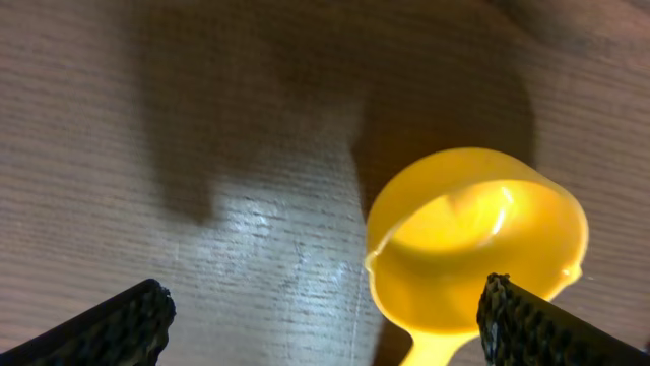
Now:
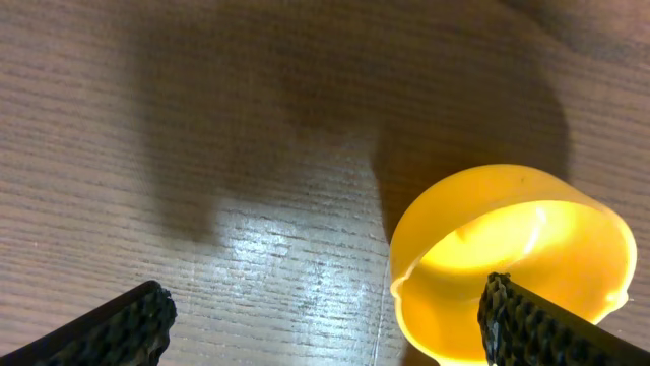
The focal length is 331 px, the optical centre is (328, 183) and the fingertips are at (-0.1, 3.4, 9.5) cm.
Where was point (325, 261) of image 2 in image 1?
[306, 241]
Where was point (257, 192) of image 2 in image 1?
[239, 174]
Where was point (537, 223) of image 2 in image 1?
[504, 203]
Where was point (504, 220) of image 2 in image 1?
[472, 201]
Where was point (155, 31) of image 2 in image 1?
[138, 14]
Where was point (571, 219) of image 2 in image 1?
[534, 200]
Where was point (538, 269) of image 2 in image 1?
[505, 248]
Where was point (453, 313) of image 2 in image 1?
[425, 289]
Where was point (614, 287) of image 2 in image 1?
[570, 263]
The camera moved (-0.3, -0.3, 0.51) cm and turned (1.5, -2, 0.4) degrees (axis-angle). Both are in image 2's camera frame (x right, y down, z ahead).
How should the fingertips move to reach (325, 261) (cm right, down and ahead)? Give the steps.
Match in image 1: (306, 241)
Lens distortion: small
With the camera's turn undone = (306, 241) rotated by (-1.5, 2, -0.4) degrees = (318, 250)
Disparity in y = 250 − 261 = -11 px
Pixels from centre = 250 − 183 = 67 px
Depth = (focal length × move down − pixels from centre × move ahead) ÷ disparity = (331 × (-0.3) − 67 × 0.51) ÷ (-11) = (-99.3 − 34.17) ÷ (-11) = -133.47 ÷ (-11) = 12.1 cm
Right of the camera = (x − centre x) × depth ÷ focal length = (325 − 328) × 12.1 ÷ 331 = -0.1 cm
Down from the camera = (y − centre y) × depth ÷ focal length = (261 − 183) × 12.1 ÷ 331 = 2.9 cm
Offset = (right, down, depth) − fingertips = (-0.1, 2.9, 12.1) − (-0.1, 3.4, 9.5) = (0.0, -0.5, 2.6) cm
Between the fingers? no
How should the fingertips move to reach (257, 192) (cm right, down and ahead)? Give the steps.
Match in image 1: (239, 174)
Lens distortion: small
With the camera's turn undone = (239, 174) rotated by (-1.5, 2, -0.4) degrees = (251, 183)
Disparity in y = 183 − 192 = -9 px, too small to triangulate
Depth ≈ 11.2 cm
Right of the camera = (x − centre x) × depth ÷ focal length = (257 − 328) × 11.2 ÷ 331 = -2.4 cm
Down from the camera = (y − centre y) × depth ÷ focal length = (192 − 183) × 11.2 ÷ 331 = 0.3 cm
Offset = (right, down, depth) − fingertips = (-2.4, 0.3, 11.2) − (-0.1, 3.4, 9.5) = (-2.3, -3.1, 1.7) cm
Between the fingers? no
